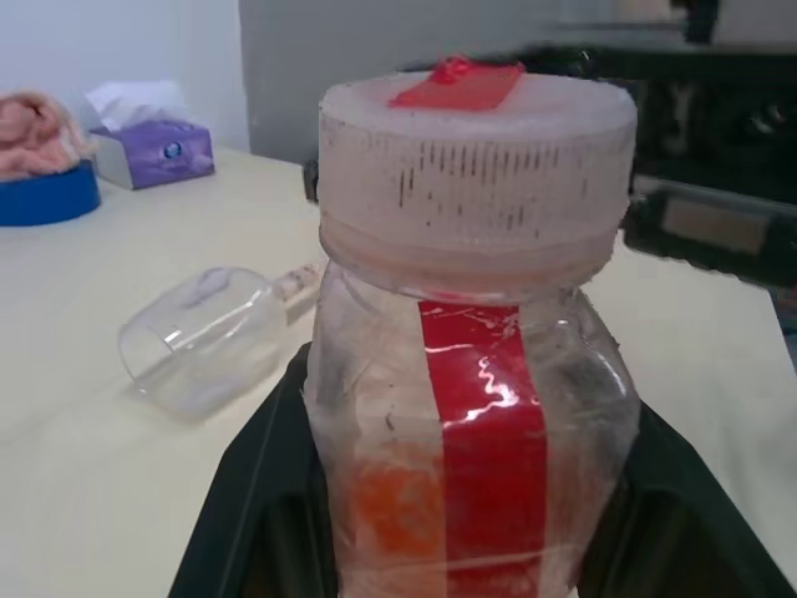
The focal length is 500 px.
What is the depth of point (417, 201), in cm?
5.5
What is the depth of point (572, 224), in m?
0.06
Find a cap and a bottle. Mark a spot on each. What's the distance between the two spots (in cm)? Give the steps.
Cap: at (502, 199), depth ≈ 5.4 cm
Bottle: at (466, 449), depth ≈ 5.6 cm
Offset in the image plane ≈ 2.8 cm
Depth offset = 5.6 - 5.4 = 0.2 cm
Straight-line distance = √(offset in the image plane² + depth offset²) = √(2.8² + 0.2²) = 2.8 cm
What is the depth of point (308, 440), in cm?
6.5
